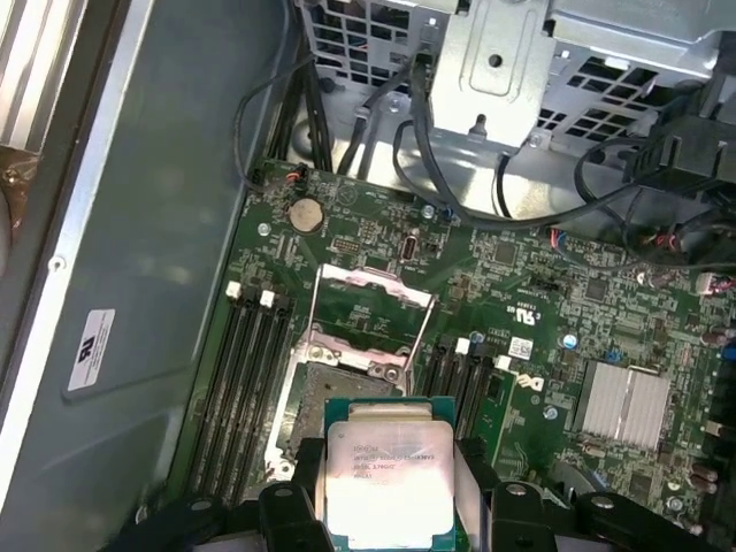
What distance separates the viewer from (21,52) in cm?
31.8

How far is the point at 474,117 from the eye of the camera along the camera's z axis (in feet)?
0.65

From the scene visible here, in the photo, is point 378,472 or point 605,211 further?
point 605,211

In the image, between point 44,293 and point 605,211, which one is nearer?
point 44,293

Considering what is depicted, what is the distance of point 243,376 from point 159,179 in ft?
0.46

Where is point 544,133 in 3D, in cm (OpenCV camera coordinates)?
(11.5, -9.4, 29.1)

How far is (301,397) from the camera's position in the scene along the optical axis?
0.27 m

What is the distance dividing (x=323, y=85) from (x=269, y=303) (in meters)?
0.15

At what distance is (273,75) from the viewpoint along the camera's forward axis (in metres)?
0.28

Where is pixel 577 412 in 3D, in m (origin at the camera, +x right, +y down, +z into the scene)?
(0.125, 0.077, 0.266)

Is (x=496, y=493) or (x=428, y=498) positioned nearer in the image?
(x=496, y=493)

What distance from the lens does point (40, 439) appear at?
6.00 inches

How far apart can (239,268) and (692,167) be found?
0.789 ft

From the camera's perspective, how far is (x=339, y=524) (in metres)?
0.15

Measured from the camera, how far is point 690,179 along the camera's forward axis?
209mm

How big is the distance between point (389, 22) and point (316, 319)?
0.17 metres

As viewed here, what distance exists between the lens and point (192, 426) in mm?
274
